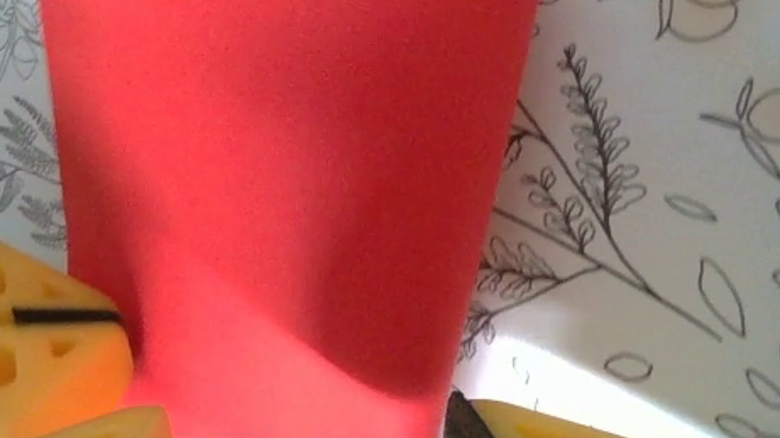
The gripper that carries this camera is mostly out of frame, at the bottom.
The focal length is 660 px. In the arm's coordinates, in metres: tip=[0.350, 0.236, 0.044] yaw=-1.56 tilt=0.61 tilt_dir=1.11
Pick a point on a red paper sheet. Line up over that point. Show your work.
Red paper sheet: at (285, 105)
Where the gripper would land: (380, 372)
Offset right in the picture ≈ -0.017 m
Offset up in the picture ≈ 0.045 m
Picture right, in the arm's axes = (cos(yaw), sin(yaw)) = (cos(-1.56), sin(-1.56)) = (0.011, -1.000)
Picture up, in the arm's axes = (-sin(yaw), cos(yaw)) = (1.000, 0.011)
Move = offset right * picture right + offset up * picture up = -0.017 * (0.011, -1.000) + 0.045 * (1.000, 0.011) = (0.045, 0.017) m
Goal = tip + move = (0.350, 0.236) + (0.045, 0.017) = (0.395, 0.253) m
Distance to move = sqrt(0.045^2 + 0.017^2) = 0.048 m
Lined up already (within 0.02 m)? 0.048 >= 0.02, so no
